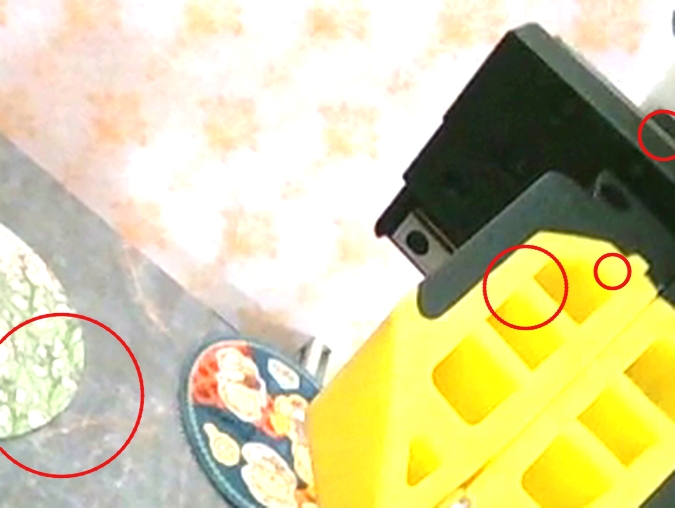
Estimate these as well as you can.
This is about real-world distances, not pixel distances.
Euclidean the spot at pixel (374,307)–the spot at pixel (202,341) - 165 millimetres.
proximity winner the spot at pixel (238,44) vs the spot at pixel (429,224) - The spot at pixel (429,224).
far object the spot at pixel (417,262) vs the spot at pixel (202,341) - The spot at pixel (202,341).
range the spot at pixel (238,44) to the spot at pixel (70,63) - 137 millimetres.
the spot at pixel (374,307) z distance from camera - 800 millimetres.
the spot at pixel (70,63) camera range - 731 millimetres.
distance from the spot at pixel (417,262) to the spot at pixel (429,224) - 11 millimetres.
